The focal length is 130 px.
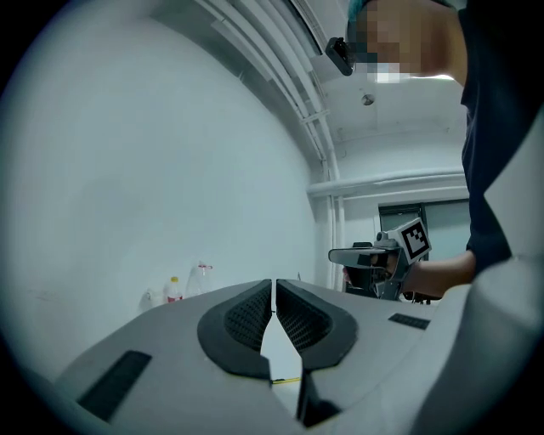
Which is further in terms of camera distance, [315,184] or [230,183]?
[315,184]

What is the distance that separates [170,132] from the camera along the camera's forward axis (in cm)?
47.1

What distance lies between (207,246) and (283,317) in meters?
0.66

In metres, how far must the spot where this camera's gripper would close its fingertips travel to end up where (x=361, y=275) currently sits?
0.20

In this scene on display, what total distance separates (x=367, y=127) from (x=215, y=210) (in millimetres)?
3171

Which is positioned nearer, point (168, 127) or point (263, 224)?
point (168, 127)

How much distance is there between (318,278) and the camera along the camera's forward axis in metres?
2.14

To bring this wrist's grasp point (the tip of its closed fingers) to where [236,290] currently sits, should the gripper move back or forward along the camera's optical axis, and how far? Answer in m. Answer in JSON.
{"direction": "back", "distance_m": 0.024}

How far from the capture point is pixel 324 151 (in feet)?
7.05

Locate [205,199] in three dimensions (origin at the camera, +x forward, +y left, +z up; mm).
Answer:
(648, 368, 97)

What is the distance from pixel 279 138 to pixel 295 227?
1.13 metres

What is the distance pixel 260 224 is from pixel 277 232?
265 mm

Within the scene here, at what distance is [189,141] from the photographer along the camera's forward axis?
1.859 feet

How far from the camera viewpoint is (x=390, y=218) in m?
1.95

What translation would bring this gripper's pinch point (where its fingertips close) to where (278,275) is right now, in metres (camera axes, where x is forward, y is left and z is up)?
(1.077, -0.046, -0.522)

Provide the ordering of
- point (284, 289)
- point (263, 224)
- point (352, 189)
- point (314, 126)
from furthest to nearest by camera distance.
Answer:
point (352, 189) > point (314, 126) > point (263, 224) > point (284, 289)

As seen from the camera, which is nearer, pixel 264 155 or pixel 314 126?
pixel 264 155

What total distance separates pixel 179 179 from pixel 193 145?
0.22m

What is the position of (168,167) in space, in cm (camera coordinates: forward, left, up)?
(48.3, 48.8, 23.1)

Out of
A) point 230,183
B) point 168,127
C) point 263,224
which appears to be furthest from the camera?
point 263,224

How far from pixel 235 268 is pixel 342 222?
1.91 m

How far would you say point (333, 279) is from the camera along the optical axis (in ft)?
6.23

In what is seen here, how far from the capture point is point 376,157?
6.229ft

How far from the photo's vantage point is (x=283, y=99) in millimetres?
1612

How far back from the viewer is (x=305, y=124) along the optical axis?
1.57 meters

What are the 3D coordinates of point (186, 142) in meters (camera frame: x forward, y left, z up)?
(0.551, 0.460, 0.399)

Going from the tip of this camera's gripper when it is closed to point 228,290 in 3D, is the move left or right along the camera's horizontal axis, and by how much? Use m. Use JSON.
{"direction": "left", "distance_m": 0.041}
